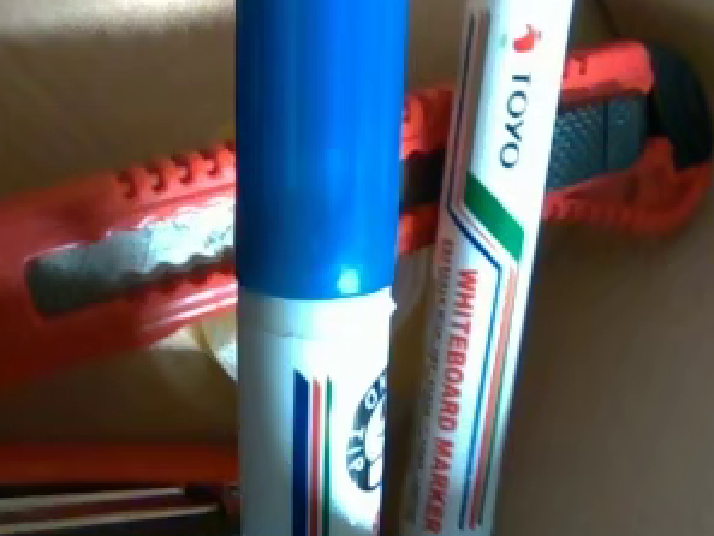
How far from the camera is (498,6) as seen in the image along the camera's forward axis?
0.11m

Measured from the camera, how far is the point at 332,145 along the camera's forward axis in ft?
0.22

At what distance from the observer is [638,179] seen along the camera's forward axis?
5.93 inches

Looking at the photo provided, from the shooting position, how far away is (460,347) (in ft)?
0.38

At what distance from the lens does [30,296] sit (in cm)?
9.9

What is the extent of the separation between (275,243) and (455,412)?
6.0 cm

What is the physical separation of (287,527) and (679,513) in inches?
3.16

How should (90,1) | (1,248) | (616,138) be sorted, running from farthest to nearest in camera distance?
(616,138), (90,1), (1,248)

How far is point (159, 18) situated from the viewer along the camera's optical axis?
4.99 inches

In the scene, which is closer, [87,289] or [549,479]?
[87,289]

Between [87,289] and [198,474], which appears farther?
[198,474]

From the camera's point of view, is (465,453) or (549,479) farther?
(549,479)

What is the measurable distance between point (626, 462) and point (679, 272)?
4.2cm

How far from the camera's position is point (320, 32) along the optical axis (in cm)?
6.5

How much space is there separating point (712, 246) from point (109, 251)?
0.12 m

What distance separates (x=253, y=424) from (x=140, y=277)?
40mm

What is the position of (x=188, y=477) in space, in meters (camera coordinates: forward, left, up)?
(0.132, 0.029, -0.036)

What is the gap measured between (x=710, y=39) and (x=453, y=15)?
0.154 feet

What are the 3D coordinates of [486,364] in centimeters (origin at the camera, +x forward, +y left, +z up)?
(11.7, -1.9, -1.4)

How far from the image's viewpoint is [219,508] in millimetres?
125

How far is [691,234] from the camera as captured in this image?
163mm

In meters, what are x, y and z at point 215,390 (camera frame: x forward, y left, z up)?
(0.149, 0.028, -0.024)

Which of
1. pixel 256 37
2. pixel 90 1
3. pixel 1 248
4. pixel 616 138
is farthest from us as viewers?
pixel 616 138
